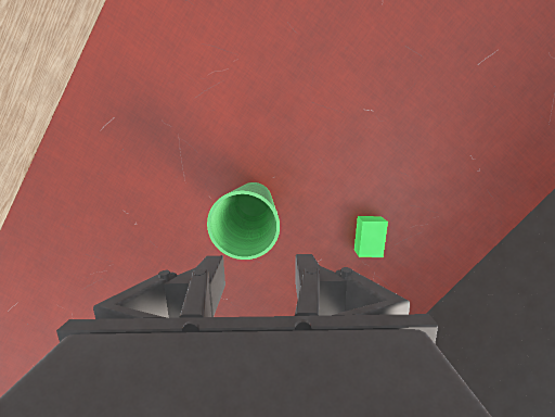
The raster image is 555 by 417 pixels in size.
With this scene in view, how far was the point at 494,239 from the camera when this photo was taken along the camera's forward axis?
35.3cm

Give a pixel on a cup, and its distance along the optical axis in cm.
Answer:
(244, 222), 31.9 cm

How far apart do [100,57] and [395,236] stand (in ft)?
1.39

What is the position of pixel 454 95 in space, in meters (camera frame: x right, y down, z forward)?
(0.209, -0.134, 0.305)

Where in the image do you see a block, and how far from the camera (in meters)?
[370, 236], 0.329 meters

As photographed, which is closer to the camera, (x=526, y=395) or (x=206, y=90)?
(x=206, y=90)

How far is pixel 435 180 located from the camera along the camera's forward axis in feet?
1.09

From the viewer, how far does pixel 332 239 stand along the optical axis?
1.163 feet

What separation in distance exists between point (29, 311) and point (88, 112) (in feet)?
1.03

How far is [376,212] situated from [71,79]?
407mm

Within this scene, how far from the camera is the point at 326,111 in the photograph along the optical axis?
1.018ft

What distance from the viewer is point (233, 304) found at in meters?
0.38

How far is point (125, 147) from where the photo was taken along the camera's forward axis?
0.32m

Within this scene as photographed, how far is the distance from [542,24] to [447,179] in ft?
0.62

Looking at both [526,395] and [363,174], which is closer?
[363,174]

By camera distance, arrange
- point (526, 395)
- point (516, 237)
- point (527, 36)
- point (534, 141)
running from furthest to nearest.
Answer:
point (516, 237), point (526, 395), point (534, 141), point (527, 36)

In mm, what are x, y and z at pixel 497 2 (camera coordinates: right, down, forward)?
(238, -222, 280)

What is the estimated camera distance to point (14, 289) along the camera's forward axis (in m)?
0.38

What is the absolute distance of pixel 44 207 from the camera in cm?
34.5
